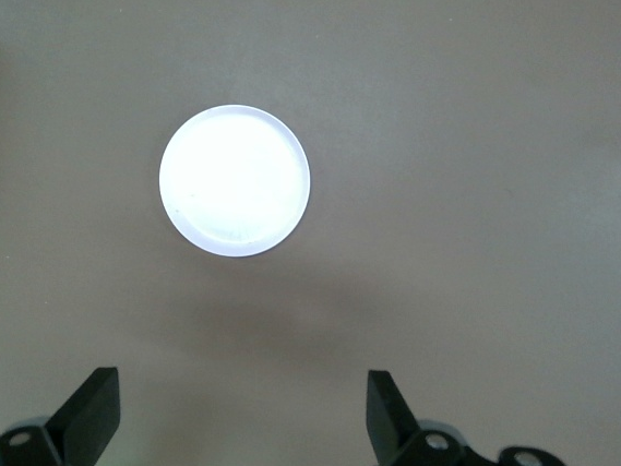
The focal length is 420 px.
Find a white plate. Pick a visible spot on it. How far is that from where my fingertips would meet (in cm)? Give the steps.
Where the fingertips would meet: at (246, 380), depth ≈ 16.4 cm
White plate: at (234, 167), depth ≈ 53.1 cm
Forward = object depth - fingertip depth = 53.1 - 16.4 = 36.7 cm
Right of the fingertips ≈ -4.0 cm
Down from the fingertips ≈ -13.4 cm
Total distance = sqrt(forward^2 + right^2 + down^2) = sqrt(36.7^2 + (-4.0)^2 + (-13.4)^2) = 39.3 cm
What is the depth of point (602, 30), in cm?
49.7
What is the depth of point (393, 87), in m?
0.515
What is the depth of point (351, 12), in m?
0.503
